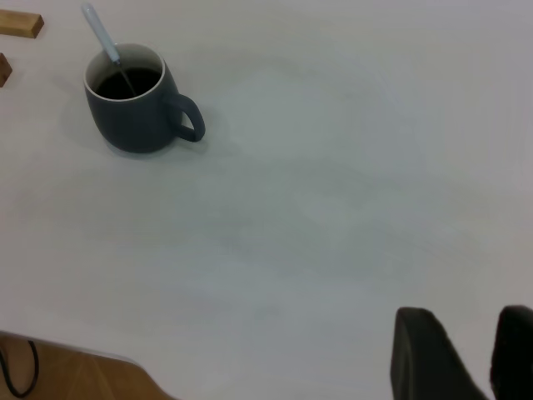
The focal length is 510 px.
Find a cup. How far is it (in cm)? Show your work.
Pixel: (139, 124)
Edge pixels: (94, 119), (175, 85)
Apparent size = sqrt((175 - 94)^2 + (119 - 85)^2) = 88 px
Actual size ≈ 9.2 cm
Depth = focal length * actual size / apparent size = 510 * 9.2 / 88 = 53.3 cm
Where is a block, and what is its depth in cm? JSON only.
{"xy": [15, 24], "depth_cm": 65.4}
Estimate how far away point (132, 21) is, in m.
0.676
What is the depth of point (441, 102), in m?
0.618
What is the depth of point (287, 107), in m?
0.609
